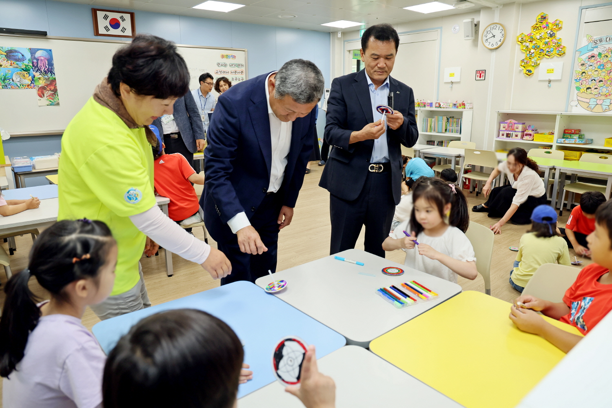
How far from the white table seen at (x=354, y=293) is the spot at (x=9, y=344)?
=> Approximately 1.13 meters
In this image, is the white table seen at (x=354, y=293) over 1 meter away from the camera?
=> Yes
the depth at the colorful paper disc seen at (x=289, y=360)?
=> Approximately 0.96 meters
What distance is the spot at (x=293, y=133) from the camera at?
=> Approximately 2.18 meters
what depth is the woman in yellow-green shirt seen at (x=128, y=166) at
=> Approximately 1.46 meters
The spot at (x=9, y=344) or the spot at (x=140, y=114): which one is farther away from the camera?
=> The spot at (x=140, y=114)
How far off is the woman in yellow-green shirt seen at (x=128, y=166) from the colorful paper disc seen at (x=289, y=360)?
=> Approximately 0.83 meters
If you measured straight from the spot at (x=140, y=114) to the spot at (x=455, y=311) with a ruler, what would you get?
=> Approximately 1.26 meters
